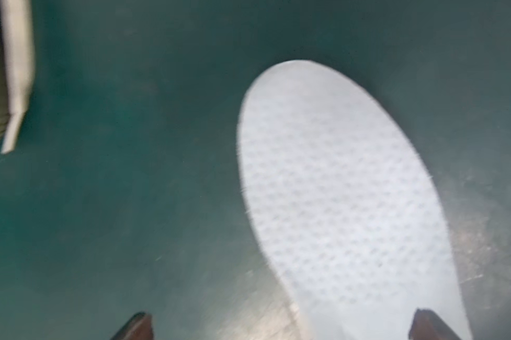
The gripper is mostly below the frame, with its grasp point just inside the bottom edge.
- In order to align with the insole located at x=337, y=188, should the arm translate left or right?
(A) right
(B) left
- A
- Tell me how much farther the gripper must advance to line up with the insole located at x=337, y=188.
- 3 inches
